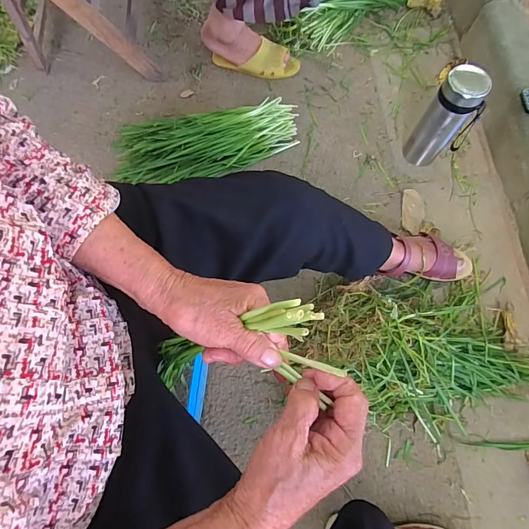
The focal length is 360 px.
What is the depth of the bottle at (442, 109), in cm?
80.0
